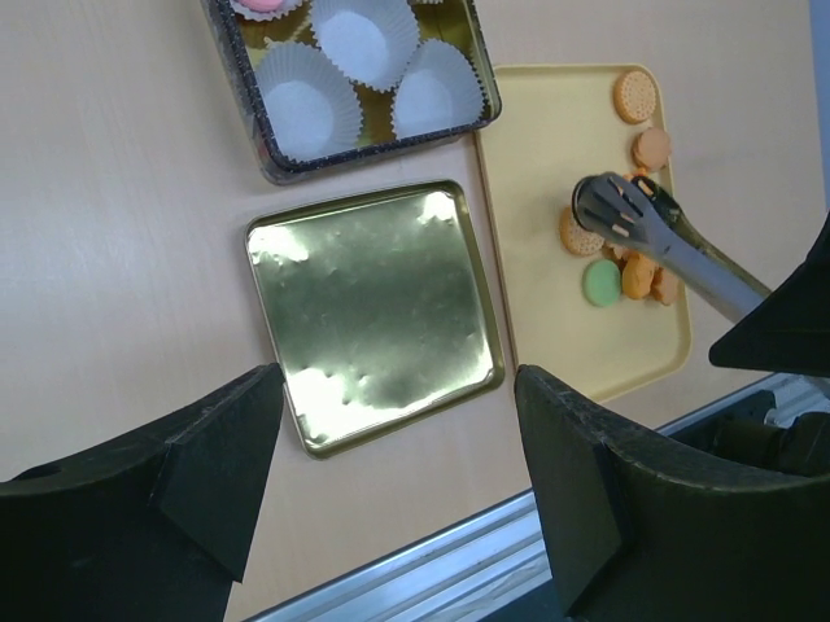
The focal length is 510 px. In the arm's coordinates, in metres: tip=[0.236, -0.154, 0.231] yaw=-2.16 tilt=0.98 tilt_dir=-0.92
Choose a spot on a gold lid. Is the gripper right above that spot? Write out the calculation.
Gold lid: pixel (378, 312)
Spot straight below the gripper: (271, 346)
Offset right in the image ≈ 0.078 m
Offset up in the image ≈ 0.023 m
Image right, in the arm's axes = (cos(yaw), sin(yaw)) = (cos(-2.16), sin(-2.16)) = (-0.556, -0.831)
Image up, in the arm's axes = (-sin(yaw), cos(yaw)) = (0.831, -0.556)
Move = offset right × image right + offset up × image up = 0.078 × (-0.556, -0.831) + 0.023 × (0.831, -0.556) = (-0.024, -0.078) m
New position = tip + move = (0.236, -0.154) + (-0.024, -0.078) = (0.212, -0.232) m
Length of the move = √((-0.024)² + (-0.078)²) = 0.082 m
Lined up (within 0.02 m)? 0.082 ≥ 0.02, so no
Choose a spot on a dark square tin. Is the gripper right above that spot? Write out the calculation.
Dark square tin: pixel (261, 123)
Spot straight below the gripper: (271, 346)
Offset right in the image ≈ -0.015 m
Offset up in the image ≈ 0.133 m
Image right, in the arm's axes = (cos(yaw), sin(yaw)) = (cos(-2.16), sin(-2.16)) = (-0.556, -0.831)
Image up, in the arm's axes = (-sin(yaw), cos(yaw)) = (0.831, -0.556)
Move = offset right × image right + offset up × image up = -0.015 × (-0.556, -0.831) + 0.133 × (0.831, -0.556) = (0.119, -0.061) m
New position = tip + move = (0.236, -0.154) + (0.119, -0.061) = (0.355, -0.215) m
Length of the move = √(0.119² + (-0.061)²) = 0.134 m
Lined up (within 0.02 m)? 0.134 ≥ 0.02, so no
